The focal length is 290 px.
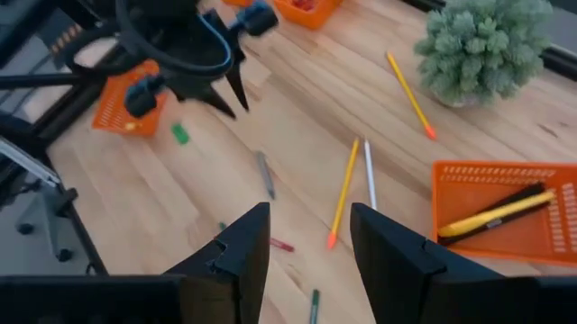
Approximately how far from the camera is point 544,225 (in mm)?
356

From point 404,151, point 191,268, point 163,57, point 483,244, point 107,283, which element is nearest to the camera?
point 107,283

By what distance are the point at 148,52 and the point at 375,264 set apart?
241 mm

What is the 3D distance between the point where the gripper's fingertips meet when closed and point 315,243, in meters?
0.34

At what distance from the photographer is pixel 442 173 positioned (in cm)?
38.3

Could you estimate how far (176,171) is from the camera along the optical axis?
0.55 m

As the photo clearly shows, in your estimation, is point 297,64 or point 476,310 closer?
point 476,310

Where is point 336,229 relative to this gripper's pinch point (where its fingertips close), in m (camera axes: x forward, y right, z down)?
(0.316, 0.063, 0.078)

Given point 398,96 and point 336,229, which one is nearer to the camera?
point 336,229

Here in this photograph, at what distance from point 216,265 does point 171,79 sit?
264 mm

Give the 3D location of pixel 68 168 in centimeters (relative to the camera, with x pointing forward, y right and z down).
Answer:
(63.4, -47.7, 1.2)

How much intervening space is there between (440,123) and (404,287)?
43.2 cm

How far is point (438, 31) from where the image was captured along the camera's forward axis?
1.224ft

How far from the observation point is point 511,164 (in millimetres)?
342

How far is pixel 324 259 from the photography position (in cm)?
41.9

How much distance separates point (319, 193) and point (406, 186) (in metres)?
0.13

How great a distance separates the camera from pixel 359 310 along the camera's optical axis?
0.39 m

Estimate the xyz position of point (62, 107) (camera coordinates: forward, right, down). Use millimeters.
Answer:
(683, -527, -132)

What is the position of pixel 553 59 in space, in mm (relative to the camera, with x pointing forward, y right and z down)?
(410, 377, -147)

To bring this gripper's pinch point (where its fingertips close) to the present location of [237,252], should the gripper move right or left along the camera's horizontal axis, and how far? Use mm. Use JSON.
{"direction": "left", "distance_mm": 22}

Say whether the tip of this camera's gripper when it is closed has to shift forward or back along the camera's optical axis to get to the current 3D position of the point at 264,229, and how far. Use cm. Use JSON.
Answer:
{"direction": "back", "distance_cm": 2.2}

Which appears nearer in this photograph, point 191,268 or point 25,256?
point 191,268

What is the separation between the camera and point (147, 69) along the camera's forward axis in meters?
0.60

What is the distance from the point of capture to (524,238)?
359mm

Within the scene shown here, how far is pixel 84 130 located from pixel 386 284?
2.517ft

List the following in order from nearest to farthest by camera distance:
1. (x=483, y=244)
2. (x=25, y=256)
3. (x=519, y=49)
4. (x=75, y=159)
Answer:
(x=519, y=49)
(x=483, y=244)
(x=75, y=159)
(x=25, y=256)

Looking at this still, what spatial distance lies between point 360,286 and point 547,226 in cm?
24.1
